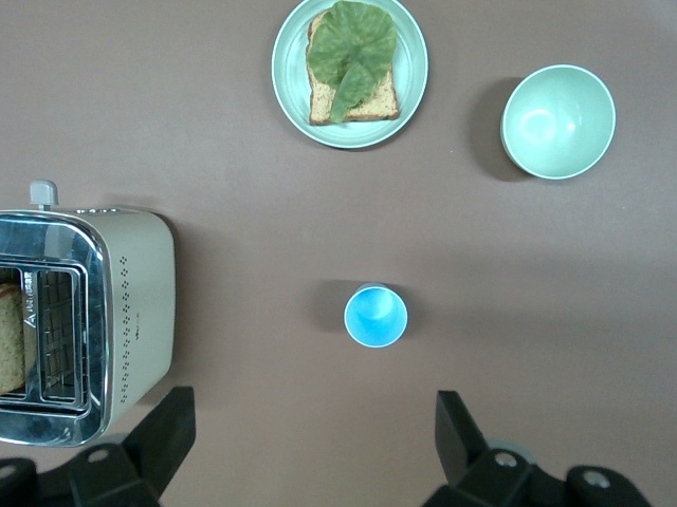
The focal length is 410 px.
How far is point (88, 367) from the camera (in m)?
0.423
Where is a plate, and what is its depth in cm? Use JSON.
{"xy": [407, 100], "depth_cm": 53.7}
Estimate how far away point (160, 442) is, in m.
0.125
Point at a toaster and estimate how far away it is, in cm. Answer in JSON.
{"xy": [74, 318], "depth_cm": 41.4}
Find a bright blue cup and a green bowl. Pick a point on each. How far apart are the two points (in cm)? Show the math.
Bright blue cup: pixel (376, 315), depth ~ 58.1 cm
Green bowl: pixel (557, 120), depth ~ 53.4 cm
Difference across the image ~ 35.1 cm
Depth difference = 58.1 - 53.4 = 4.7 cm
Total distance = sqrt(difference across the image**2 + depth difference**2) = sqrt(35.1**2 + 4.7**2) = 35.4 cm
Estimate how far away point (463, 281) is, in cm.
57.8
